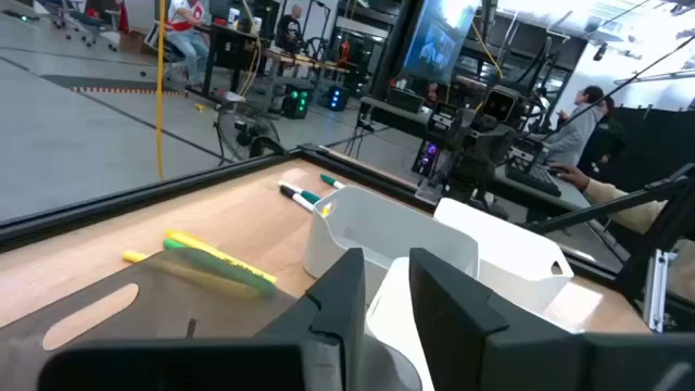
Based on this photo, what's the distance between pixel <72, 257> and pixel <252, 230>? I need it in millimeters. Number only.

191

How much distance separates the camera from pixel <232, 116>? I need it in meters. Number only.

2.709

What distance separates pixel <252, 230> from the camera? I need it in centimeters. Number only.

46.1

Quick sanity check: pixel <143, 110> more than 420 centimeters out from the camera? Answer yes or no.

no

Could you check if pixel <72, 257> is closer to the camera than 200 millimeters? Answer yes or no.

no

